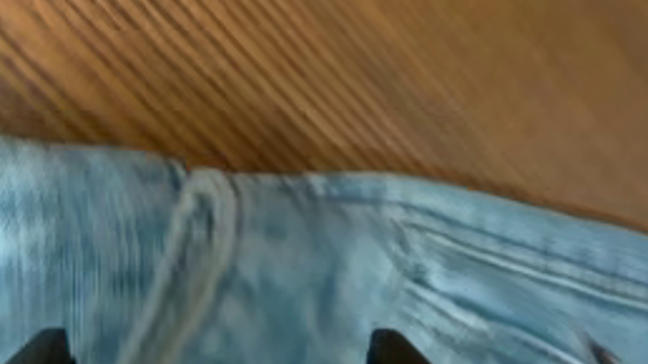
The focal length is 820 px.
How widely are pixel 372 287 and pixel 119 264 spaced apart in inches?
2.20

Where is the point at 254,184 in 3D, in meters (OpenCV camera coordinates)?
(-0.014, 0.000, 0.161)

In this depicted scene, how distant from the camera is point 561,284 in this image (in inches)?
8.05

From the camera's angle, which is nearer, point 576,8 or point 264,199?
point 264,199

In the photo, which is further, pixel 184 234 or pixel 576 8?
pixel 576 8

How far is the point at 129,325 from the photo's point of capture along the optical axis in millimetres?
153

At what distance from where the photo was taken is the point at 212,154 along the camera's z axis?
0.16 metres

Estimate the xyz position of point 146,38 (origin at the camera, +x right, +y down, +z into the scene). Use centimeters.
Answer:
(-3.2, -2.6, 14.5)

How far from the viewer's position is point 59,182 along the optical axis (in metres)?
0.14

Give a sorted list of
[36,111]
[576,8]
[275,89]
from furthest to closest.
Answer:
[576,8] → [275,89] → [36,111]

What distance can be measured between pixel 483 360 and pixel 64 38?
119mm

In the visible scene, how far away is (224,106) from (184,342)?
0.05 meters

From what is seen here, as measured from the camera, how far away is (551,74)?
19.0 centimetres

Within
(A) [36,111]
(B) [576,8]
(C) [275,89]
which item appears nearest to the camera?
(A) [36,111]

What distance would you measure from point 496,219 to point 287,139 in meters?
0.06

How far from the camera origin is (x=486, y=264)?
192 mm

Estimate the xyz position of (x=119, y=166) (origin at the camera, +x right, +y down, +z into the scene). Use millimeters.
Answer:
(-38, -3, 147)

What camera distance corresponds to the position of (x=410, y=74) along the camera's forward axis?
173 mm

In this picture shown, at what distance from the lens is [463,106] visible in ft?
0.59

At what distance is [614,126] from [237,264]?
10.0 centimetres

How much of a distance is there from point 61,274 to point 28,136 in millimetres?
26

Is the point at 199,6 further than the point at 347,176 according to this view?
No

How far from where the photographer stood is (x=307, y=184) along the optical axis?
167mm
